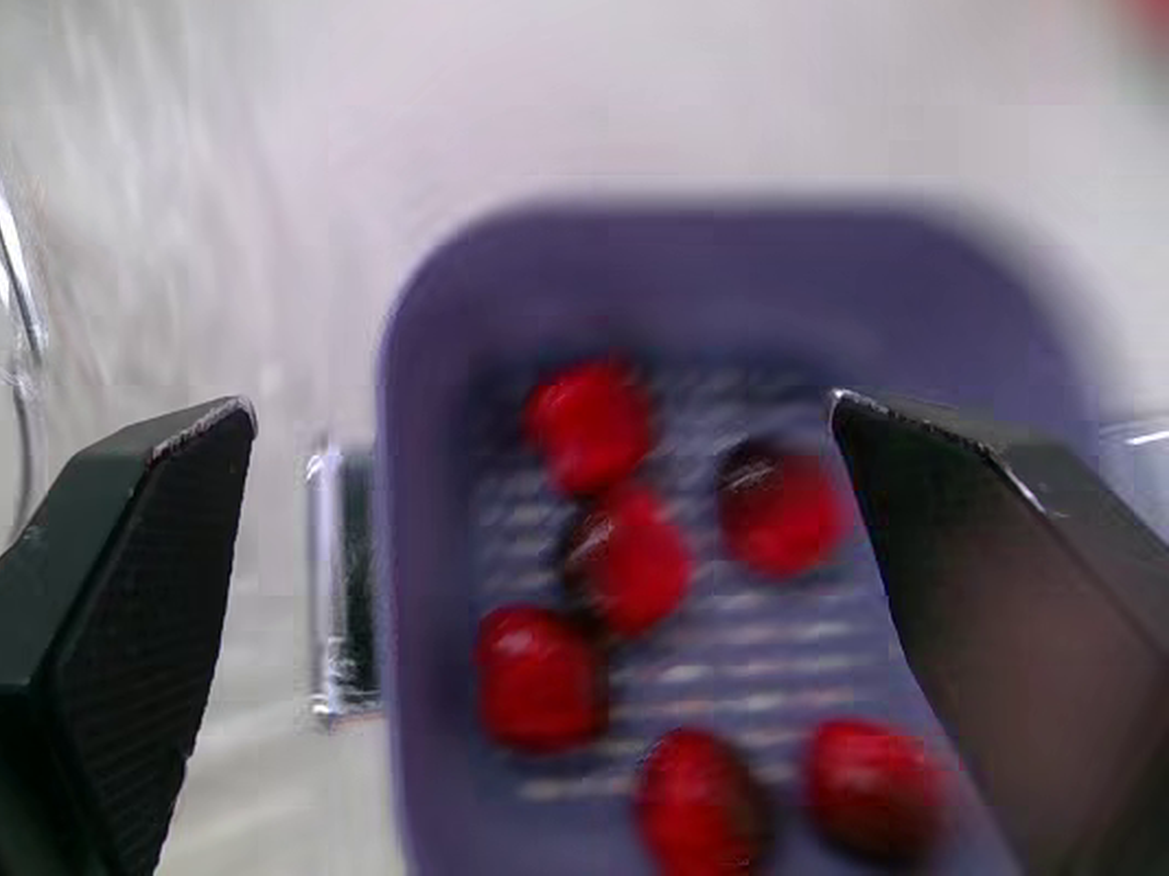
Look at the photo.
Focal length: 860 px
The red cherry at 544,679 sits 7.1 in from the camera.
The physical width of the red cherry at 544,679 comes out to 1.1 in.
